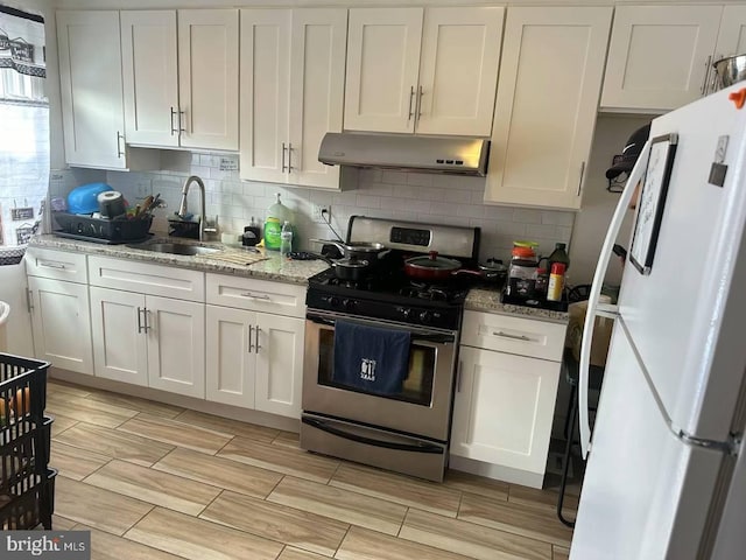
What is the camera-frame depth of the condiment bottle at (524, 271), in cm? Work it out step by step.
Edge pixels: (527, 242), (519, 299)
Physical size across the line of sight ≈ 27.0 cm
Apparent size = √((527 − 519)² + (299 − 242)²) = 58 px
Focal length ≈ 530 px
Distance = focal length × physical size ÷ apparent size = 530 × 27.0 ÷ 58 = 246.7 cm
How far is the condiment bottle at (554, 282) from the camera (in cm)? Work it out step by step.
Edge pixels: (559, 262), (553, 301)
Physical size across the line of sight ≈ 18.3 cm
Apparent size = √((559 − 553)² + (301 − 262)²) = 39 px
Distance = focal length × physical size ÷ apparent size = 530 × 18.3 ÷ 39 = 248.7 cm
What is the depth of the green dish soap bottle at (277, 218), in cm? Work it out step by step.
Edge pixels: (280, 194), (263, 243)
Physical size across the line of sight ≈ 32.0 cm
Apparent size = √((280 − 263)² + (243 − 194)²) = 52 px
Distance = focal length × physical size ÷ apparent size = 530 × 32.0 ÷ 52 = 326.2 cm
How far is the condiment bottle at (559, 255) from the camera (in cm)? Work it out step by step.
Edge pixels: (566, 243), (566, 270)
Physical size across the line of sight ≈ 13.6 cm
Apparent size = 270 − 243 = 27 px
Distance = focal length × physical size ÷ apparent size = 530 × 13.6 ÷ 27 = 267.0 cm
